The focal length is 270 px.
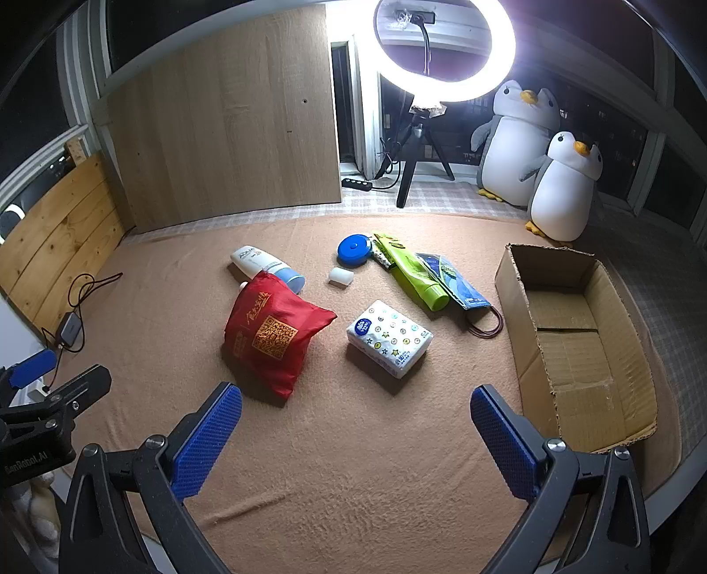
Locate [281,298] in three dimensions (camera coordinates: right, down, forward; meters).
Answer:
(-0.076, -0.008, 0.276)

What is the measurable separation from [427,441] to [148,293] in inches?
18.97

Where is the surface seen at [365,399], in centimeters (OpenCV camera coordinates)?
(1.0, 9.0, 25.5)

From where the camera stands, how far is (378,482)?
20.2 cm

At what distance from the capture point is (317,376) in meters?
0.274

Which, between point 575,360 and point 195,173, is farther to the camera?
point 195,173

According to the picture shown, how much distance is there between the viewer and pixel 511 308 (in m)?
0.276

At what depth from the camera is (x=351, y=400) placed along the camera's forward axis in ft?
0.839

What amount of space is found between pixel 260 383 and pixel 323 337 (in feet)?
0.282

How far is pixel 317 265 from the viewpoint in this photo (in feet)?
1.253

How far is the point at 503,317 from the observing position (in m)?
0.301

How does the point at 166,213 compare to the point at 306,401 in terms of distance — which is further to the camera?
the point at 166,213

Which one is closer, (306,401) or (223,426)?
(223,426)

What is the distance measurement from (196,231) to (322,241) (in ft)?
0.969

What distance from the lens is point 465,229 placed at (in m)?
0.415

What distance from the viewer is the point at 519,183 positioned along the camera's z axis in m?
0.412

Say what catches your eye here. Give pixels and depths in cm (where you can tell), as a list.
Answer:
- open cardboard box (574,349): 25.5 cm
- tissue pack (388,338): 26.4 cm
- blue round case (353,251): 37.1 cm
- tripod (415,137): 41.3 cm
- green tube (415,276): 32.3 cm
- white bottle (266,266)

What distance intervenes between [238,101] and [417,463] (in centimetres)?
59.6
